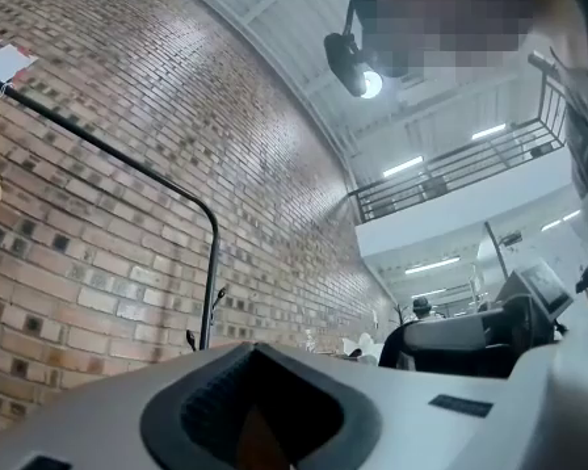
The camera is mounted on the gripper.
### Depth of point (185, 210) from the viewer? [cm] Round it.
about 76 cm

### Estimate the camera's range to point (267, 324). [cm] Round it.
about 98 cm

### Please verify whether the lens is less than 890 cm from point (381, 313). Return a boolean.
true

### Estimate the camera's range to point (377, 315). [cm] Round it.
about 365 cm

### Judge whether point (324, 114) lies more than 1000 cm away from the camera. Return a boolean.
false

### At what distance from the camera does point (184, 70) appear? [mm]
about 1015 mm

